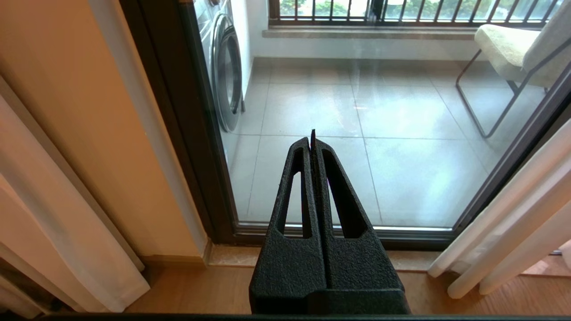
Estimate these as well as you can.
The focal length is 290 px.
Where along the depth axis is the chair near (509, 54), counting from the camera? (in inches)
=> around 24.4 inches
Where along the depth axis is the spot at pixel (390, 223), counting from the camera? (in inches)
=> around 43.9 inches
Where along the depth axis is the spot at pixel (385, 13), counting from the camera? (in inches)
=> around 22.7 inches
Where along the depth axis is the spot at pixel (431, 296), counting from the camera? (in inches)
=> around 39.6 inches
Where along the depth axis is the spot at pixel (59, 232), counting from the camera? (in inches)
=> around 25.6 inches
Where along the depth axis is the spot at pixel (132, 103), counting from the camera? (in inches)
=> around 22.4 inches
